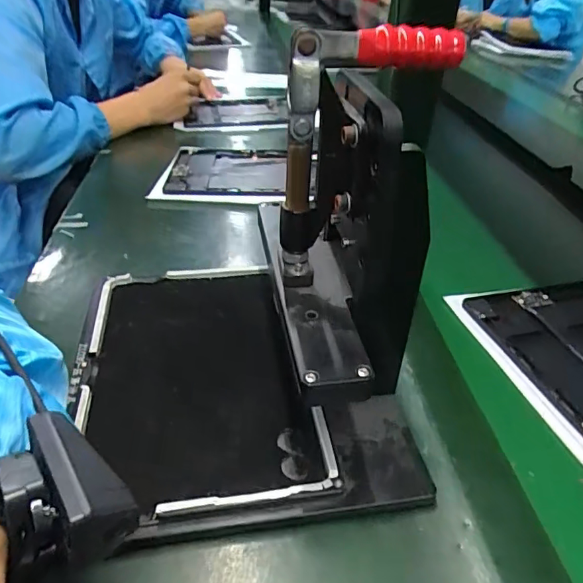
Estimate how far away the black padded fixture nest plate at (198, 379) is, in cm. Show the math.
Endpoints: (84, 432), (329, 432)
Physical size ~ 19.1 cm
Apparent size = 329 - 84 = 245 px
Focal length ~ 500 px
Depth = focal length * physical size / apparent size = 500 * 19.1 / 245 = 39.0 cm
